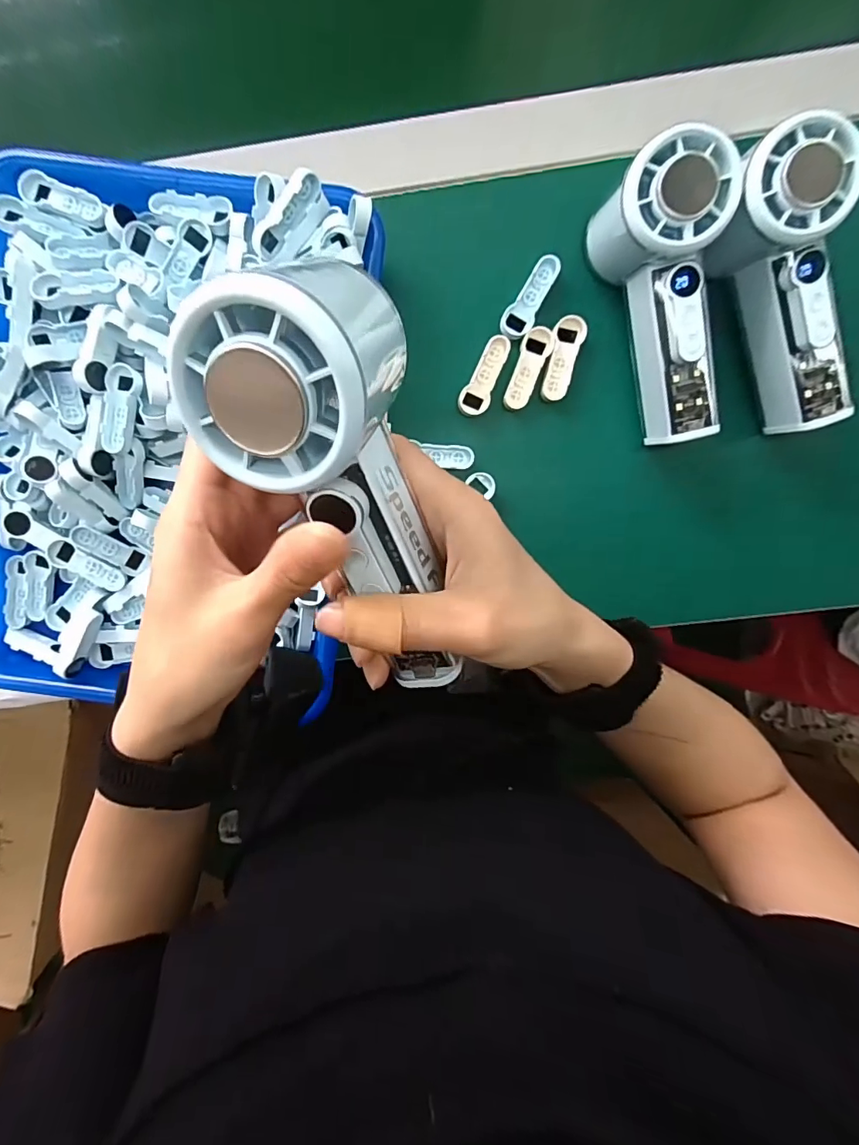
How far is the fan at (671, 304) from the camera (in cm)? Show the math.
Opposite edges: (679, 124), (646, 446)
Actual size ≈ 18.6 cm
Size in pixels = √((679 - 646)² + (446 - 124)²) = 324 px
Focal length ≈ 480 px
Depth = focal length × actual size / size in pixels = 480 × 18.6 / 324 = 27.6 cm
